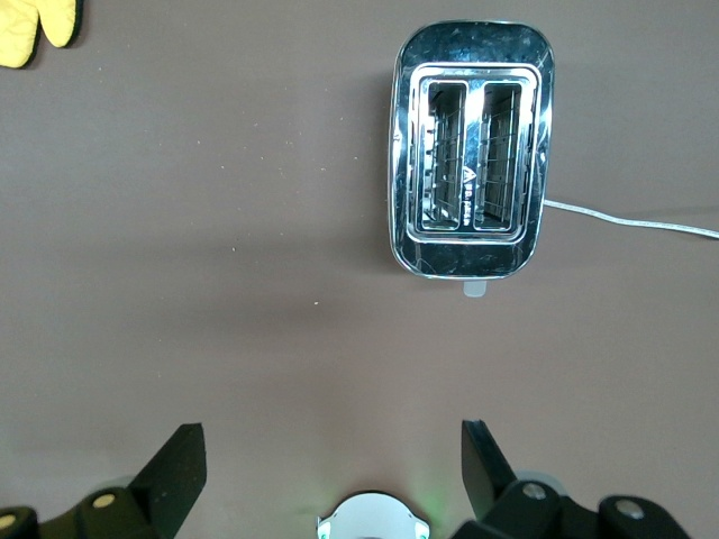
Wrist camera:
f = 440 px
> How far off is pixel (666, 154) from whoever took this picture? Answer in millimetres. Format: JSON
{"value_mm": 570}
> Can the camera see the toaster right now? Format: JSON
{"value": true}
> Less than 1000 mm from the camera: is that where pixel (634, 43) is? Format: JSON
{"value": true}
